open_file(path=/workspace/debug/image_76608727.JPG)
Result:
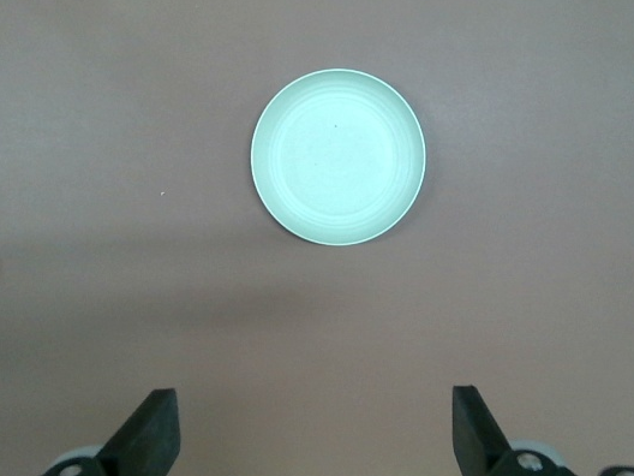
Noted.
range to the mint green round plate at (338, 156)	61.5 cm
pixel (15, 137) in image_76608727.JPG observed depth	63.7 cm
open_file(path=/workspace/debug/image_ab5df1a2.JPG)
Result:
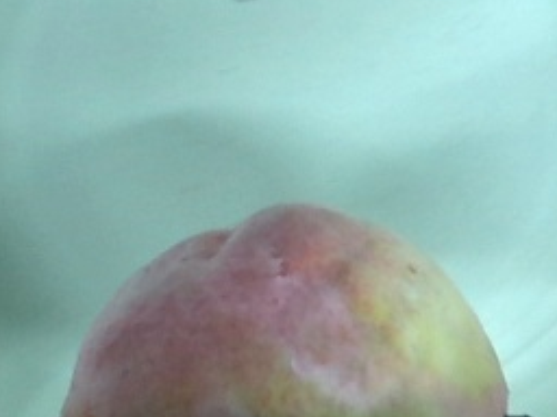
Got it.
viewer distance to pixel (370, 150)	23.0 cm
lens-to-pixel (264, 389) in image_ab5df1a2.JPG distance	12.9 cm
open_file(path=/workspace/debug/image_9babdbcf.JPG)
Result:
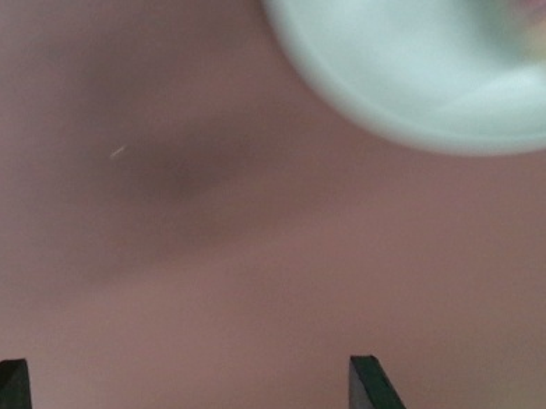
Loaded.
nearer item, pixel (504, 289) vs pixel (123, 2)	pixel (123, 2)
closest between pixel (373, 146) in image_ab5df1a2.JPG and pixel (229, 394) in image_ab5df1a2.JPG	pixel (229, 394) in image_ab5df1a2.JPG
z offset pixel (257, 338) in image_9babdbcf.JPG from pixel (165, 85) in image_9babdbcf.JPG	13.3 cm
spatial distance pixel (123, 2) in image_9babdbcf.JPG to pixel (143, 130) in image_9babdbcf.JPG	7.6 cm
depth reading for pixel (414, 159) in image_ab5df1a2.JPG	23.0 cm
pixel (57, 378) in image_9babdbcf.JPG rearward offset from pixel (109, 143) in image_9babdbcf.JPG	15.4 cm
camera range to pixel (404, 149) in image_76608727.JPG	60.4 cm
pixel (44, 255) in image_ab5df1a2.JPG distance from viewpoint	24.7 cm
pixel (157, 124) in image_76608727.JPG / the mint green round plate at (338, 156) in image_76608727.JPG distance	24.2 cm
